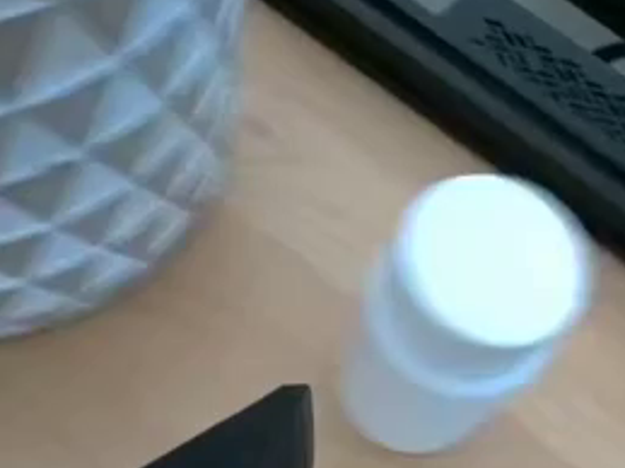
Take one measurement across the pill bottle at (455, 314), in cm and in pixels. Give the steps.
True span: about 3.8 cm
Edge pixels: (374, 270), (548, 364)
Span in the image = sqrt((548 - 374)^2 + (364 - 270)^2) = 198 px
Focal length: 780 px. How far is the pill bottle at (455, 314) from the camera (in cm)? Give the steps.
Distance from the camera = focal length * true span / span in the image = 780 * 3.8 / 198 = 15.0 cm
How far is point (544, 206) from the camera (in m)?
0.151
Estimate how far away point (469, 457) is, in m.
0.200
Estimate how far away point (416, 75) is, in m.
0.231
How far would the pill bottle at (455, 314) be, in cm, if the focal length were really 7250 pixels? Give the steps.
Distance from the camera = focal length * true span / span in the image = 7250 * 3.8 / 198 = 139.1 cm
